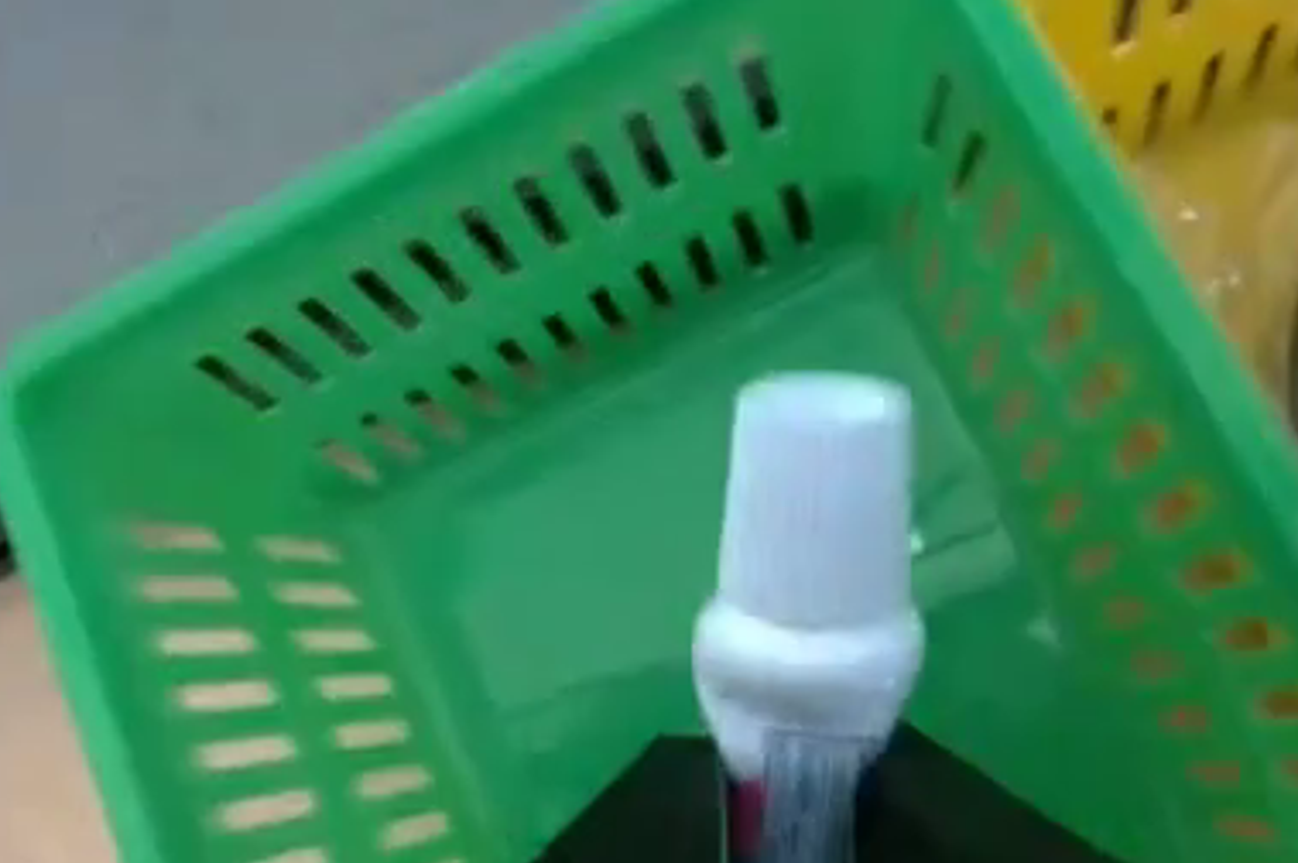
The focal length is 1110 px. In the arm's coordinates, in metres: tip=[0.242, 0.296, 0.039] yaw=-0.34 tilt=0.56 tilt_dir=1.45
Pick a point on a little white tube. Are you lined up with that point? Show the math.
Little white tube: at (803, 669)
Where the gripper would land: (775, 755)
Offset right in the image ≈ 0.003 m
Offset up in the image ≈ 0.006 m
Image right, in the arm's axes = (cos(yaw), sin(yaw)) = (cos(-0.34), sin(-0.34)) = (0.943, -0.333)
Image up, in the arm's axes = (-sin(yaw), cos(yaw)) = (0.333, 0.943)
Move = offset right · image right + offset up · image up = 0.003 · (0.943, -0.333) + 0.006 · (0.333, 0.943) = (0.005, 0.005) m
Target = tip + move = (0.242, 0.296) + (0.005, 0.005) = (0.247, 0.301) m
Length of the move = √(0.005² + 0.005²) = 0.007 m
Lined up (within 0.02 m)? 0.007 < 0.02, so yes
